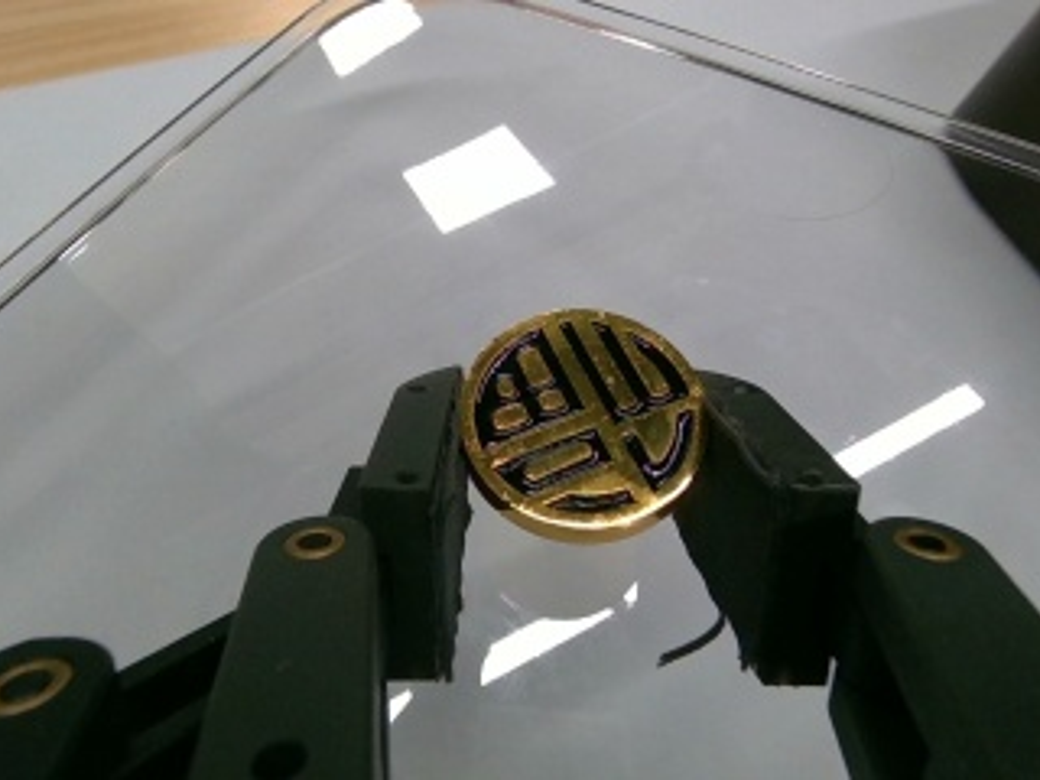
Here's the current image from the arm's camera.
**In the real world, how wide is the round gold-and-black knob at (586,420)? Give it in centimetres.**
3.2 cm.

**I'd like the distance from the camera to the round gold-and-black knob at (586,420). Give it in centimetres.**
9.4 cm.

